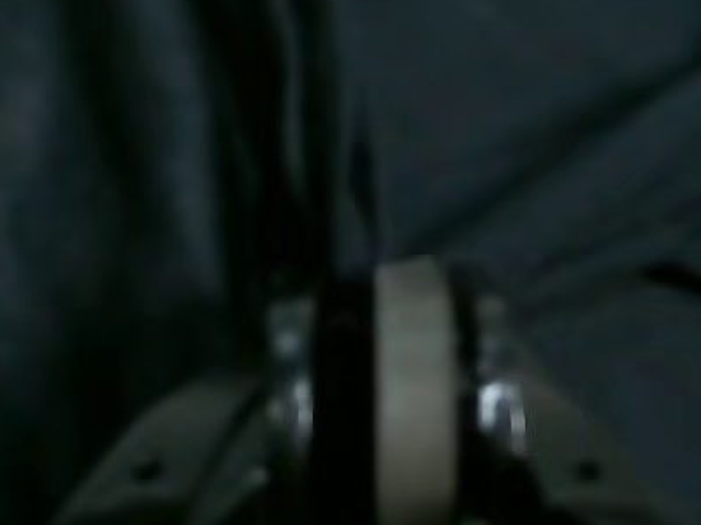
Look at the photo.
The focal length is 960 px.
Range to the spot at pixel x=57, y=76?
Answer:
6.5 in
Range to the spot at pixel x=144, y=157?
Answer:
6.0 in
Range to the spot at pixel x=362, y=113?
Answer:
6.2 in
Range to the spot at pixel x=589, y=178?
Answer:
7.0 in
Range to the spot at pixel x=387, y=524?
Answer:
3.8 in
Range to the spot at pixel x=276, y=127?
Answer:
5.8 in
